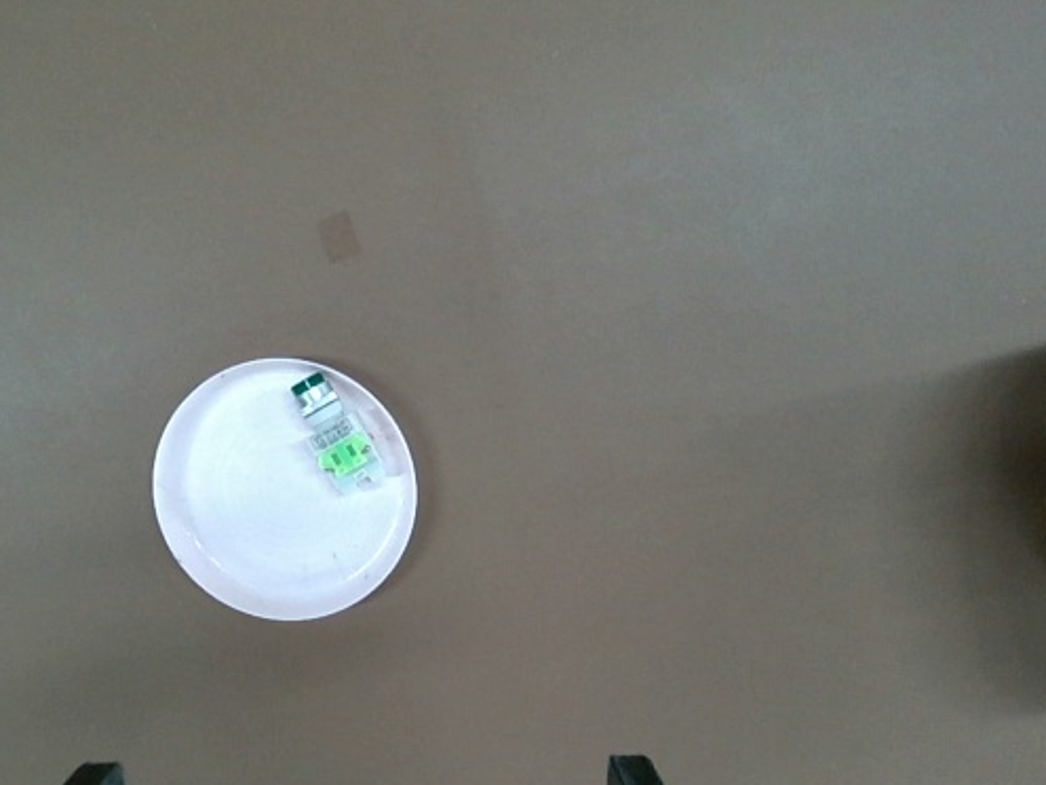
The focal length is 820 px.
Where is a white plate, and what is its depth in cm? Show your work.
Location: (260, 530)
Endpoints: (155, 489), (416, 489)
Size in the image = 416 − 155 = 261 px
Physical size ≈ 18.4 cm
Depth = focal length × physical size / size in the image = 820 × 18.4 / 261 = 57.8 cm
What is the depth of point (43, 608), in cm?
60.8
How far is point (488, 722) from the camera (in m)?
0.60
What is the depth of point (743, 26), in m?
0.51
